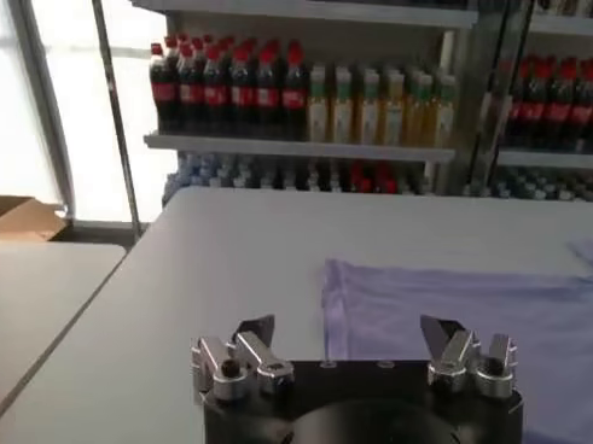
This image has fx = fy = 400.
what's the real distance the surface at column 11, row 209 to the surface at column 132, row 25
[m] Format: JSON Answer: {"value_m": 1.063}
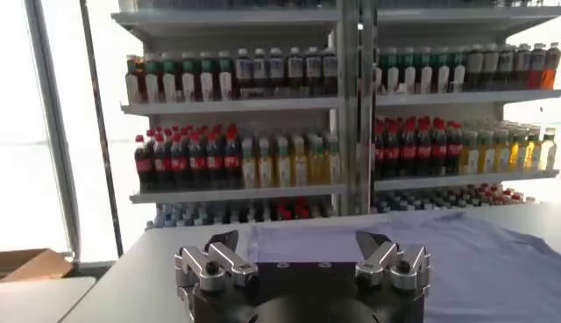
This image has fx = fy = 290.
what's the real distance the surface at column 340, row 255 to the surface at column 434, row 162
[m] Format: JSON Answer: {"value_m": 0.952}
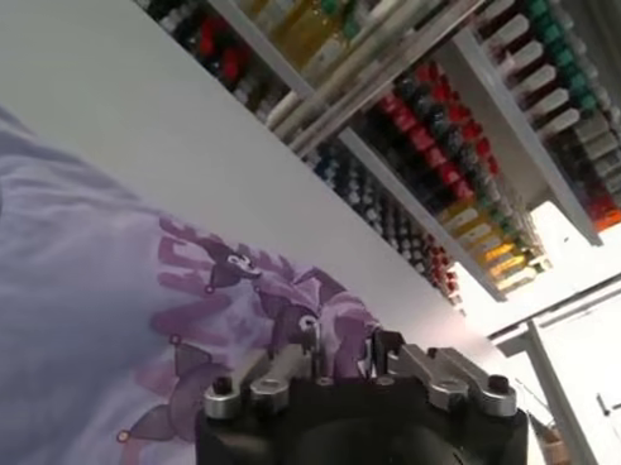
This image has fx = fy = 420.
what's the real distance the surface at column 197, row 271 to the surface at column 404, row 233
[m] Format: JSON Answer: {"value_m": 1.202}
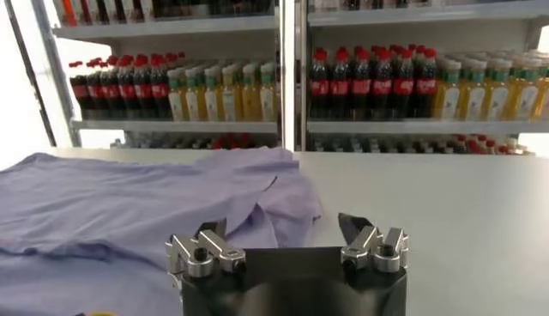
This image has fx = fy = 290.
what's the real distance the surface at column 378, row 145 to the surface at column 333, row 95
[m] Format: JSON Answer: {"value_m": 0.330}
